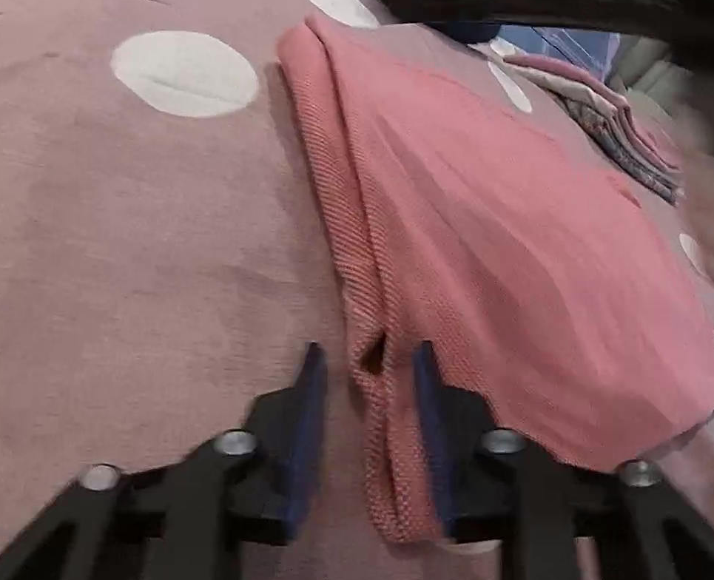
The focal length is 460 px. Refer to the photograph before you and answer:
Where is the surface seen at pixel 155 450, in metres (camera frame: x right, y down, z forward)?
(-0.046, 0.037, 0.092)

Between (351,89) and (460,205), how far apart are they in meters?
0.067

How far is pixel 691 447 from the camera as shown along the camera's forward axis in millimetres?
214

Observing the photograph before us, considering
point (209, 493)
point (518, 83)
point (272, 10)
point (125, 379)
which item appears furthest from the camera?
point (518, 83)

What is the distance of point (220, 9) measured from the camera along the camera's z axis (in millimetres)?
211

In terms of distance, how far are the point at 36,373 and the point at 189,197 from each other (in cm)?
7.3

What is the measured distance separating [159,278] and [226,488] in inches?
2.64

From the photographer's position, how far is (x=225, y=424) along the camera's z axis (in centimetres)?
10.4

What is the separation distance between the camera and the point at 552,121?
16.80 inches

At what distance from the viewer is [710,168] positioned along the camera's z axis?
0.113 m

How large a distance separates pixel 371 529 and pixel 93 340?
8.4cm

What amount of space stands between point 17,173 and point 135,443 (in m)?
0.087

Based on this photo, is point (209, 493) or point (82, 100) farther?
point (82, 100)

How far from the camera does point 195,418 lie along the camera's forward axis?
0.333 feet

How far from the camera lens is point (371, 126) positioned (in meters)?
0.170

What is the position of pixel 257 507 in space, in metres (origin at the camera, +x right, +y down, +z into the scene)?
(-0.016, 0.036, 0.068)

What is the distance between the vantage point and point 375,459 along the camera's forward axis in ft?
0.382

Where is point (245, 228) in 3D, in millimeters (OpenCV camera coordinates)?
(-35, -19, 140)

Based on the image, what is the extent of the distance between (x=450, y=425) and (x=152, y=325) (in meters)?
0.076

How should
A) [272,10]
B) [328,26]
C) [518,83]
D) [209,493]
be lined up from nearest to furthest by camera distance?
[209,493] → [328,26] → [272,10] → [518,83]

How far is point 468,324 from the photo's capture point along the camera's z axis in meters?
0.140

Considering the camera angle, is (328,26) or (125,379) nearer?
(125,379)
